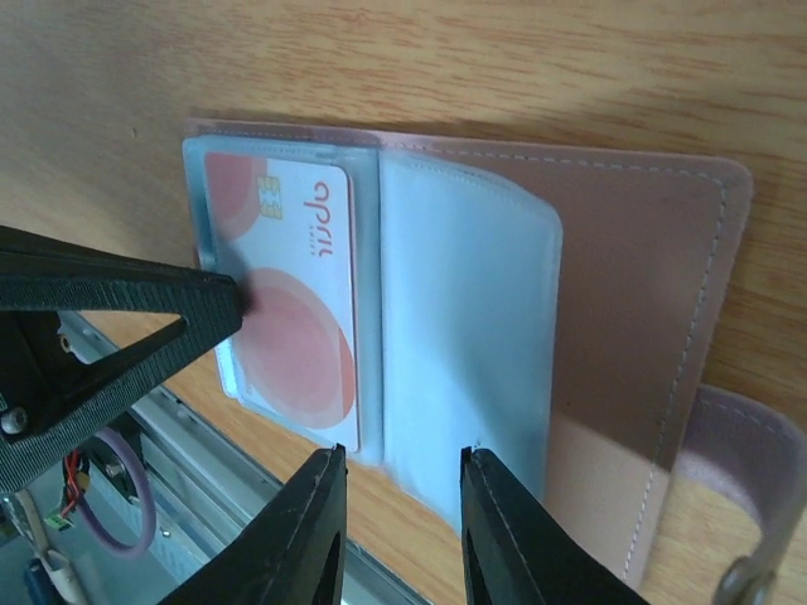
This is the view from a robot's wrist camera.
### With x increasing rightward, is the step dx from the image centre to the pinkish cover seen at (643, 290) positive?
(A) yes (B) no
(A)

### To retreat from the pinkish cover seen at (643, 290), should a gripper at the image's centre head left or right in the picture?
(A) right (B) left
(B)

